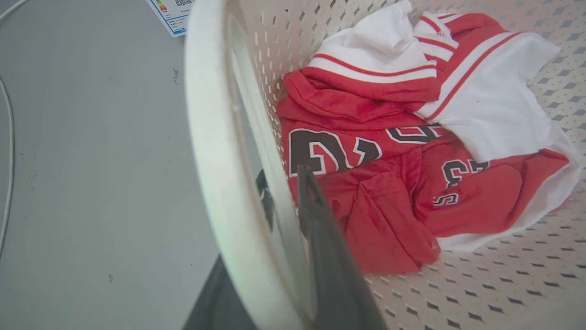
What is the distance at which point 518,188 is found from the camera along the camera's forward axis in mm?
209

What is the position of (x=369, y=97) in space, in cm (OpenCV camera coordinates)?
(7.8, -6.1, 22.5)

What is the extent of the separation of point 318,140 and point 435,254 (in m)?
0.158

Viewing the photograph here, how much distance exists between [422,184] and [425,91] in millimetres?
94

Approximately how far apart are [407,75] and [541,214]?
191 millimetres

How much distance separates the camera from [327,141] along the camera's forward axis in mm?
235

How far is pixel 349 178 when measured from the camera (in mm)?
236

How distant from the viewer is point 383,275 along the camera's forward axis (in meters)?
0.206

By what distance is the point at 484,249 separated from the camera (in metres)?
0.205

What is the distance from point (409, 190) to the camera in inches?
9.06

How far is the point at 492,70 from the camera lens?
222 mm

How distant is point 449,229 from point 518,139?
0.370ft

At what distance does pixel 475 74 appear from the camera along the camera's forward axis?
0.723ft

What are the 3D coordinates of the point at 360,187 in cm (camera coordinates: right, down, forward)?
(7.1, 3.0, 23.0)

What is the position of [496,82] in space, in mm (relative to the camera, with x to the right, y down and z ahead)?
(213, -78, 224)

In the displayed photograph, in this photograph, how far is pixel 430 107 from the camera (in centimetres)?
22.9

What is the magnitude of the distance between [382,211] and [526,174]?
0.152 metres

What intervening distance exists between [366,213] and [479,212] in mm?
106
